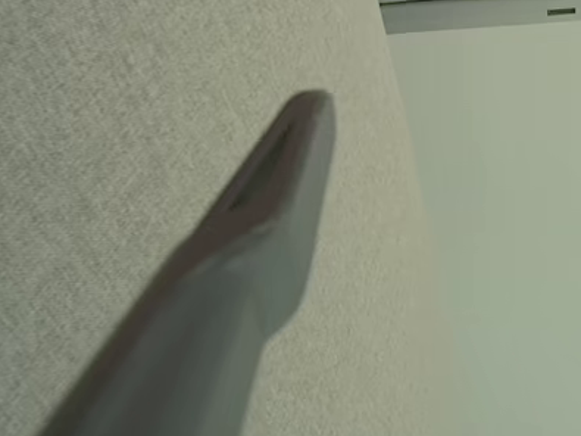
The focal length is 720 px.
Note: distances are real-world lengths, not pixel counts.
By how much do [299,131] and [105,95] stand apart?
0.138 metres

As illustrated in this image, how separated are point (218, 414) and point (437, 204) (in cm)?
99.5

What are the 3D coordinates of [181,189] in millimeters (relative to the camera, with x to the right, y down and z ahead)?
(-36, -11, 257)

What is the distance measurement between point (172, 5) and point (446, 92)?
72.8 centimetres

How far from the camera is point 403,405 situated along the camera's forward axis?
1.623 feet

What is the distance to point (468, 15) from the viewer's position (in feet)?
2.784

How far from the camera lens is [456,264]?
3.642 feet

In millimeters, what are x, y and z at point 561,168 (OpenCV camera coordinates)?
(368, -62, 946)

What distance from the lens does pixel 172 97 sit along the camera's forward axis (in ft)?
0.823

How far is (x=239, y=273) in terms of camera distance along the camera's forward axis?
0.265 feet

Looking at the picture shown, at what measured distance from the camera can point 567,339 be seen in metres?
1.148

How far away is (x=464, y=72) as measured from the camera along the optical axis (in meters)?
0.898

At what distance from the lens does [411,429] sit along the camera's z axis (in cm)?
51.6

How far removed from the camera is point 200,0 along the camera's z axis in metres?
0.261

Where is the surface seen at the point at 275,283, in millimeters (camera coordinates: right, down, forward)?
(-1, 7, 86)
